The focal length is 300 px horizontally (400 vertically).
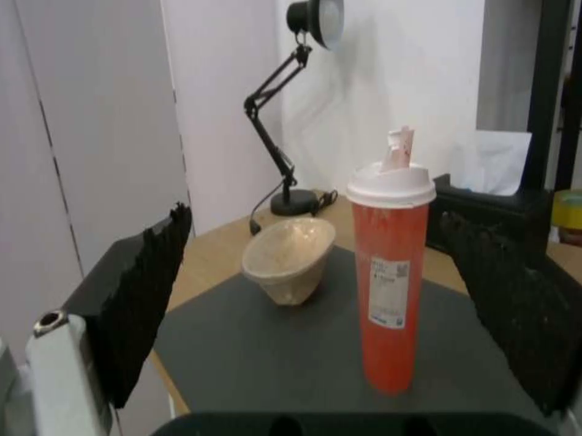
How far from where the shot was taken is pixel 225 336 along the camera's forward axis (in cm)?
45.7

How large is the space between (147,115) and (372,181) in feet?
3.271

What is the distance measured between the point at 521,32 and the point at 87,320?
100.7 centimetres

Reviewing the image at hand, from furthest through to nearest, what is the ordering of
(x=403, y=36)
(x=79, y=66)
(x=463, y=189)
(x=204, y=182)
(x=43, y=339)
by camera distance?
(x=204, y=182), (x=79, y=66), (x=403, y=36), (x=463, y=189), (x=43, y=339)

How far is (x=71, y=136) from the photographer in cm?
92.7

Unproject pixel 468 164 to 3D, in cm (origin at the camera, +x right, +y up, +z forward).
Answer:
(36.2, 8.2, 60.1)

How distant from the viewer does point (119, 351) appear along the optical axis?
7.5 cm

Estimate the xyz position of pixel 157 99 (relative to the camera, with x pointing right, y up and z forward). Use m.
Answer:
(-0.479, 0.319, 1.062)

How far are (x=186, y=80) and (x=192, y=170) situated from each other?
0.255 m

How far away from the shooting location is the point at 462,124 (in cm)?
69.2

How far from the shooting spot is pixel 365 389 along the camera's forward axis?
35.6 cm

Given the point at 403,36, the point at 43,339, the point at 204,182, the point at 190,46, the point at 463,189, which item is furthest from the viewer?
the point at 204,182

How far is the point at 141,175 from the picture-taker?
3.523ft

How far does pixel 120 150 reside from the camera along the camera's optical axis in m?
1.018

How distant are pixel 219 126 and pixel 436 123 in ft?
2.513

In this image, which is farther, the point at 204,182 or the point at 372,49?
the point at 204,182

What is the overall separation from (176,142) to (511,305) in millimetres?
1181

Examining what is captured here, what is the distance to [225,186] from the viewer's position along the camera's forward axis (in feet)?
3.956

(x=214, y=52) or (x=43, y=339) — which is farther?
(x=214, y=52)

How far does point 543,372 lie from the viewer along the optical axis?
78mm

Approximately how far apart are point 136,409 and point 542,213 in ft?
4.233

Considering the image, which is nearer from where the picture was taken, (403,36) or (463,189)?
(463,189)

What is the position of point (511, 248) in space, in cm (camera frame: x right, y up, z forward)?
(6.8, -0.7, 9.1)
